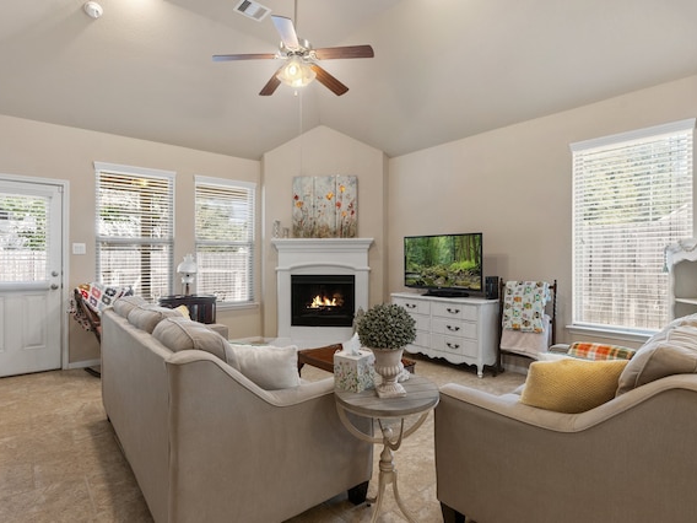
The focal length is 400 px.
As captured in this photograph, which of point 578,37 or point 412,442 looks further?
point 578,37

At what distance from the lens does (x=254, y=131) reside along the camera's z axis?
5.28 meters

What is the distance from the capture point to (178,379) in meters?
1.41

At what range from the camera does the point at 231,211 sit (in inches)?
220

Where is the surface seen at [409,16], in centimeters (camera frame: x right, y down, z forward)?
(55, -222, 364)

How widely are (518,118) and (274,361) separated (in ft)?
12.5

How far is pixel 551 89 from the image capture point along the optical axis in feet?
12.4

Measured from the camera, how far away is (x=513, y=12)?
10.7 ft

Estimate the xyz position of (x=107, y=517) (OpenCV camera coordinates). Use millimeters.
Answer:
(-1147, 1216, 1874)

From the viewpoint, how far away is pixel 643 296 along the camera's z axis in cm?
361

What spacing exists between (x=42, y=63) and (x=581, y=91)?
4.97 metres

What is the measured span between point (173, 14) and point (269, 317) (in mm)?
3713

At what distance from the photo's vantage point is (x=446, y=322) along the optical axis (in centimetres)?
444

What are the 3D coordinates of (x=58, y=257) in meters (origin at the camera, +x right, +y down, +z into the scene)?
(-3.16, -0.05, 4.28)

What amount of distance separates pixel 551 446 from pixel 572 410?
160mm

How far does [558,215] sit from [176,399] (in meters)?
3.93

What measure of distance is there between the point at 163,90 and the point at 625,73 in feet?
14.4

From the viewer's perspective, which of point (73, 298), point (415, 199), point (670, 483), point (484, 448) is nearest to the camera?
point (670, 483)

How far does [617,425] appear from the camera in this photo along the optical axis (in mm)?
1322

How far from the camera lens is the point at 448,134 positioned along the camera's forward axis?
15.9 ft

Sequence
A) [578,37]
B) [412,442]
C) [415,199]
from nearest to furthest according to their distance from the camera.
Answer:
[412,442] → [578,37] → [415,199]

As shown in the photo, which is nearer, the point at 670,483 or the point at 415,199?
the point at 670,483

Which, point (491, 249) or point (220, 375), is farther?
point (491, 249)
